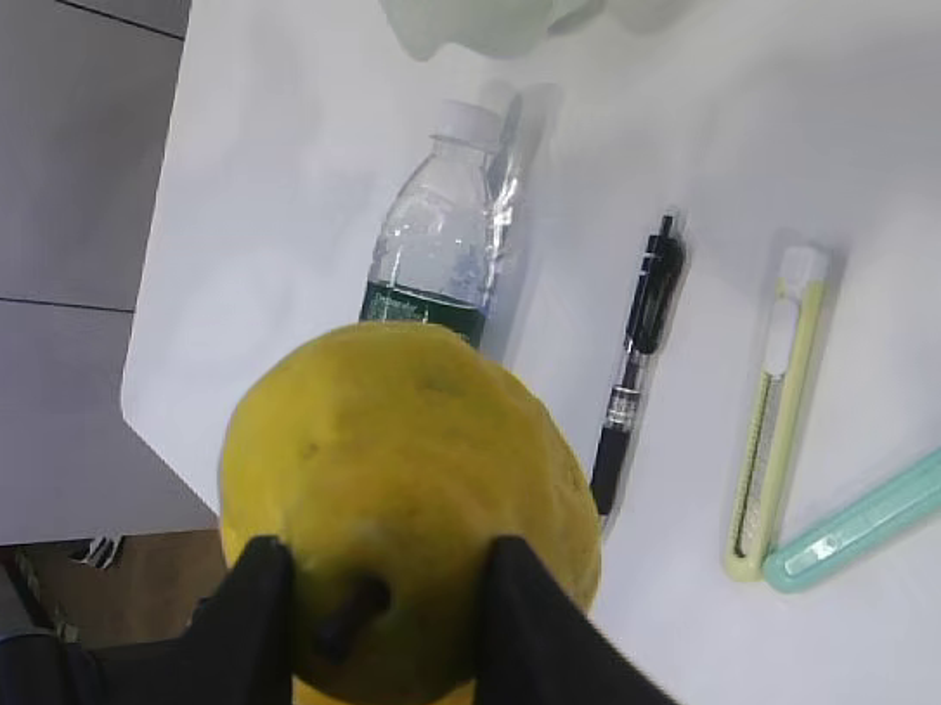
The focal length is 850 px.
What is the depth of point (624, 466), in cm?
38.1
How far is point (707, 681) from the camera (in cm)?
34.7
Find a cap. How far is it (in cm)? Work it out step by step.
Pixel: (473, 125)
Edges: (439, 117), (500, 133)
Size in pixels = √((500 - 439)² + (133 - 117)²) = 63 px
True size ≈ 3.4 cm
Depth = focal length × true size / size in pixels = 850 × 3.4 / 63 = 45.9 cm
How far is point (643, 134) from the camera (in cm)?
38.2
